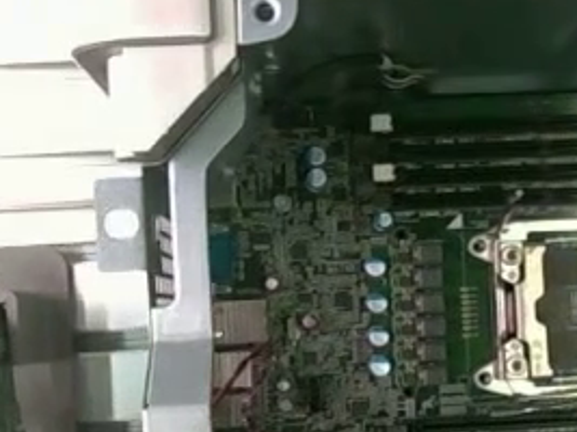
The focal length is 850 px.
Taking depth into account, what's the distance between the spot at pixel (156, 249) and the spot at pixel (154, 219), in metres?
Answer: approx. 0.008 metres
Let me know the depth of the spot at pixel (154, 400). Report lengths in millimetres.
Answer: approx. 207 millimetres
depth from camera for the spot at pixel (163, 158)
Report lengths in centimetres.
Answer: approx. 22.9 centimetres
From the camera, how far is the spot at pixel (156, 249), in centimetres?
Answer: approx. 22.6 centimetres
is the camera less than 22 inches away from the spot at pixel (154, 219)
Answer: yes
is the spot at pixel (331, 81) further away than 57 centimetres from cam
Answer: no
